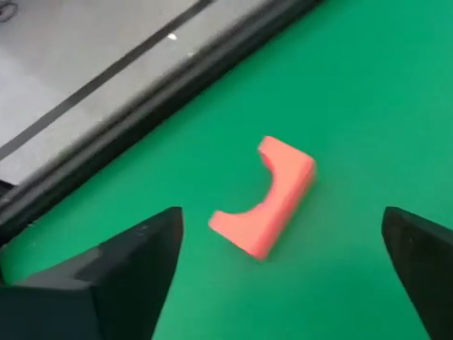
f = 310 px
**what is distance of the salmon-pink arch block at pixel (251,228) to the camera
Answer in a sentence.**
In this image, the depth of the salmon-pink arch block at pixel (251,228) is roughly 15.3 cm.

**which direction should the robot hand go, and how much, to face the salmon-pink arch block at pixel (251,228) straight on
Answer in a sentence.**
Centering the claw on the salmon-pink arch block at pixel (251,228) means moving it 1.2 cm left and 2.3 cm down.

